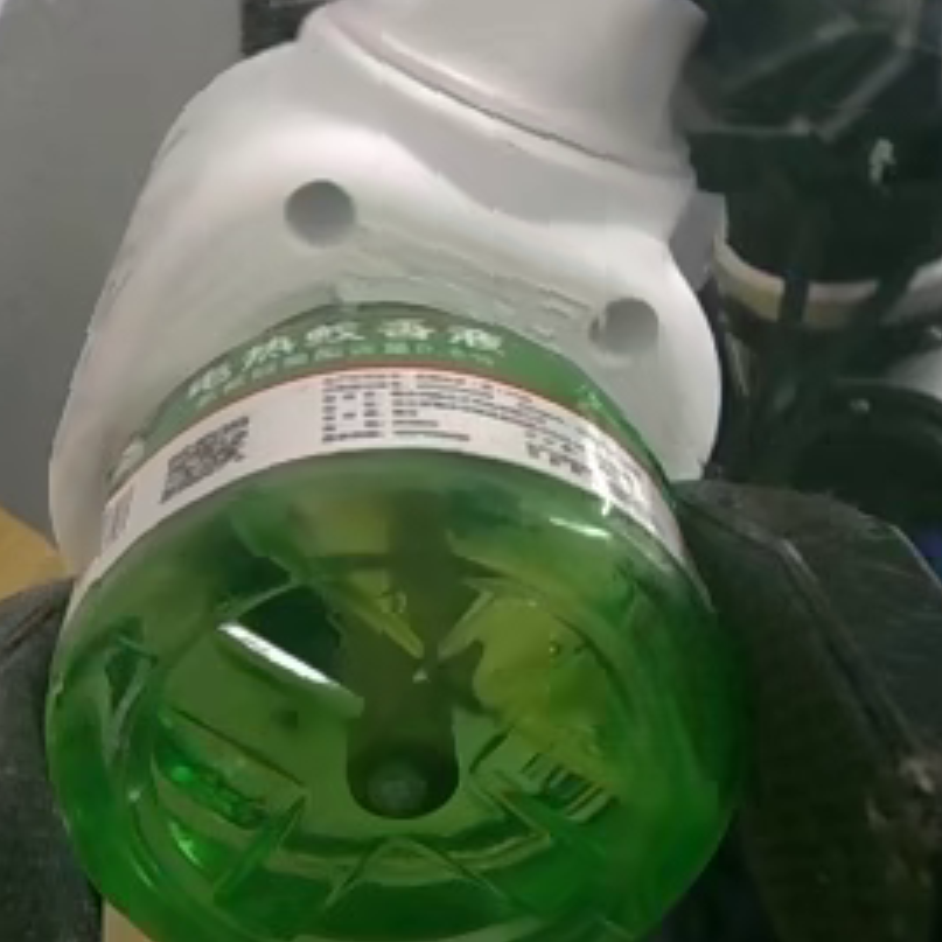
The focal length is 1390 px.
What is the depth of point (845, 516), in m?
0.088
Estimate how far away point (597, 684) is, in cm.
8.2
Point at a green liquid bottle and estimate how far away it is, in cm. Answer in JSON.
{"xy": [397, 677], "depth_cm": 8.5}
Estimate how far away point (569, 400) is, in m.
0.091
